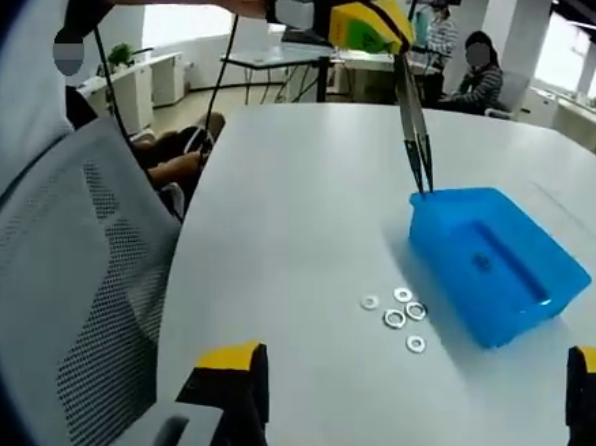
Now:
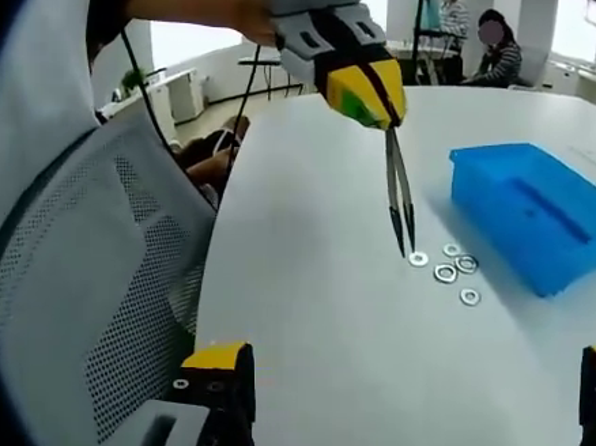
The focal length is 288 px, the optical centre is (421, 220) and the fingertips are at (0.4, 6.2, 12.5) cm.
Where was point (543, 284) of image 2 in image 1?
[489, 336]
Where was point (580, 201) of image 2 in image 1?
[537, 253]
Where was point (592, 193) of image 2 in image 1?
[550, 247]
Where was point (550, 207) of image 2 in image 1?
[507, 254]
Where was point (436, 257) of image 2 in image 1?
[386, 301]
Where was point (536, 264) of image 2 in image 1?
[484, 316]
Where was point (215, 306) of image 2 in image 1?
[177, 325]
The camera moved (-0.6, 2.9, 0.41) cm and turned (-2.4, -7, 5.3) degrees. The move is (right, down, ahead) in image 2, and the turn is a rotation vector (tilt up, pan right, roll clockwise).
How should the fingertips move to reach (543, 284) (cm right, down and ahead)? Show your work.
Same point in image 1: (489, 336)
Lens distortion: too large to triangulate
Depth ≈ 20.0 cm
Right of the camera ≈ 9.2 cm
Down from the camera ≈ 4.8 cm
Offset = (right, down, depth) - fingertips = (9.2, 4.8, 20.0) - (0.4, 6.2, 12.5) = (8.8, -1.4, 7.5) cm
Would closing now pinch that exact spot? no
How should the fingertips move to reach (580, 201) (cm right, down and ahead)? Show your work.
Same point in image 1: (537, 253)
Lens distortion: too large to triangulate
Depth ≈ 27.1 cm
Right of the camera ≈ 16.8 cm
Down from the camera ≈ -2.0 cm
Offset = (right, down, depth) - fingertips = (16.8, -2.0, 27.1) - (0.4, 6.2, 12.5) = (16.4, -8.2, 14.6) cm
Would closing now pinch that exact spot? no
